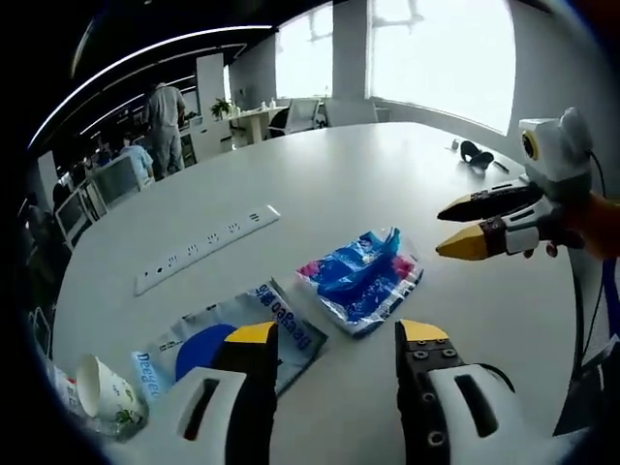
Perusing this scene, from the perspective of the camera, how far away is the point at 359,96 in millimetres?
2183

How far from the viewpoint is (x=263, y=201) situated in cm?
39.2

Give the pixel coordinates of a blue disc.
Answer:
(201, 351)

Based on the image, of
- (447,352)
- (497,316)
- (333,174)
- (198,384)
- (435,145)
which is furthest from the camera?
(435,145)

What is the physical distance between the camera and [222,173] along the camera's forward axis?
53.7cm

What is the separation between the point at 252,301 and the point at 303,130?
234.9cm

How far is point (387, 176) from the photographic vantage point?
0.482m

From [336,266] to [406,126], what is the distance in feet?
4.402

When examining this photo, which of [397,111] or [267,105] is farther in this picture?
[267,105]

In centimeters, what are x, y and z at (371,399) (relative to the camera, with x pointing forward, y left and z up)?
(13.9, -3.7, -14.4)

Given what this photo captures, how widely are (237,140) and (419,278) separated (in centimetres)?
482.3

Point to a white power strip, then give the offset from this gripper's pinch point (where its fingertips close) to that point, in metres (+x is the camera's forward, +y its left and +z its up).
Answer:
[206,248], offset (0.165, 0.197, 0.034)

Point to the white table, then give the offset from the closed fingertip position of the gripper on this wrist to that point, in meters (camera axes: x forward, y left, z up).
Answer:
(387, 184), offset (0.323, -0.136, 0.174)

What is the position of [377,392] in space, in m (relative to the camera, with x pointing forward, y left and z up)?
(0.143, -0.043, -0.140)

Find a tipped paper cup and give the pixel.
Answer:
[107,392]

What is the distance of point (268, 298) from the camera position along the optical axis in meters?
0.206

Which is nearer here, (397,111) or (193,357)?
(193,357)

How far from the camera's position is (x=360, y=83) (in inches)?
80.94

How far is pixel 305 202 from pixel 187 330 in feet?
0.976

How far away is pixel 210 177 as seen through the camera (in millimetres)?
520

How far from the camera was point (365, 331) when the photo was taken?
0.636ft
